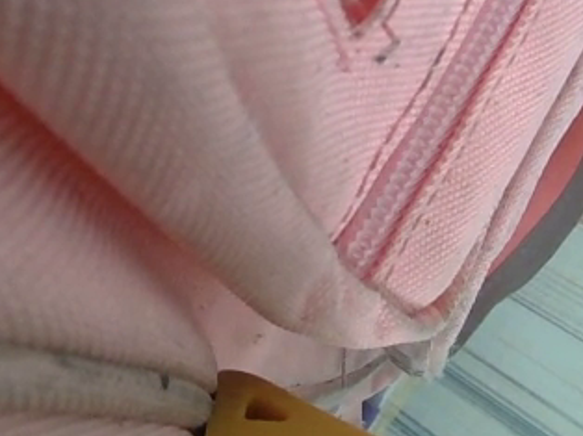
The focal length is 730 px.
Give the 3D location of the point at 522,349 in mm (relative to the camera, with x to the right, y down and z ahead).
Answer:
(235, 134, 804)

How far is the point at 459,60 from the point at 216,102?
0.220ft

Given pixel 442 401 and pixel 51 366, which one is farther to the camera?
pixel 442 401

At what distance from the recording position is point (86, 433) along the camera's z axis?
62 millimetres

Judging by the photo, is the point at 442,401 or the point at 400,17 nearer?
the point at 400,17

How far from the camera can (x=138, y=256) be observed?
74 millimetres

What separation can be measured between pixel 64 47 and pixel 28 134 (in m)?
0.011

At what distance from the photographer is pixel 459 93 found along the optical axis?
11.9 cm

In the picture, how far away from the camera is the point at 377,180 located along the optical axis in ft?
0.374

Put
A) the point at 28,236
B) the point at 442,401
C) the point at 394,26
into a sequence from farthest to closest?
the point at 442,401 → the point at 394,26 → the point at 28,236

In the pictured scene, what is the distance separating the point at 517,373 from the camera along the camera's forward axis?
79.9 centimetres

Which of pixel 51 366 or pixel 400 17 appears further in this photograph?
pixel 400 17

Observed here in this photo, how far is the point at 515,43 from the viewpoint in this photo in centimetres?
12.4

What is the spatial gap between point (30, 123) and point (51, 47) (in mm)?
11

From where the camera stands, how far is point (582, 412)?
2.542ft

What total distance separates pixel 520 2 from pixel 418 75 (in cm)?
2.5

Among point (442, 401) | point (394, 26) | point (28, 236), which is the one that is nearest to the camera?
point (28, 236)

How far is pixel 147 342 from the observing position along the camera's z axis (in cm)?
7.1

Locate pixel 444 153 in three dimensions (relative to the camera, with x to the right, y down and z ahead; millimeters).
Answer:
(24, -11, 120)

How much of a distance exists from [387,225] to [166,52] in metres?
0.069

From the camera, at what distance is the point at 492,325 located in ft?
2.680

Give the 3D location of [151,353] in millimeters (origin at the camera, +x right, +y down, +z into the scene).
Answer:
(-14, 13, 72)

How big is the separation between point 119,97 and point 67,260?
16 mm
